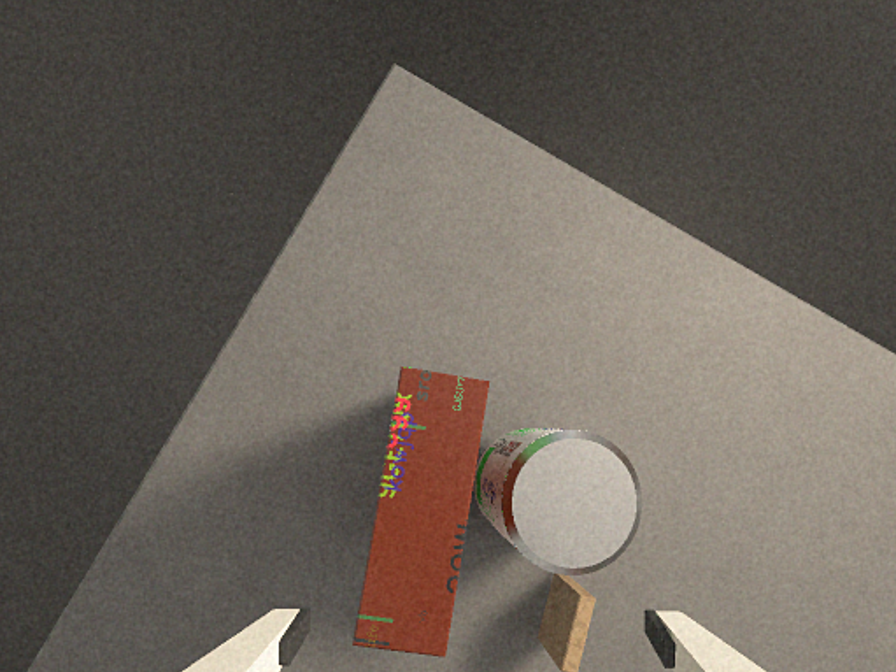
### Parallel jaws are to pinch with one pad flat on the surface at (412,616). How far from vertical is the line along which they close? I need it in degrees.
0°

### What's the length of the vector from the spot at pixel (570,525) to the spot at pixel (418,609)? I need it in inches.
4.0 inches

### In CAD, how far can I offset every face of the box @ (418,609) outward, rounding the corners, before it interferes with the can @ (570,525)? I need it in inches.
0.9 inches

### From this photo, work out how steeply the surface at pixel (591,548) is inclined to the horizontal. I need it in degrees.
0°

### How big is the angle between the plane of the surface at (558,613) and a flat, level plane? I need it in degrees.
90°

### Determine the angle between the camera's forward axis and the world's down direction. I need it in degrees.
8°

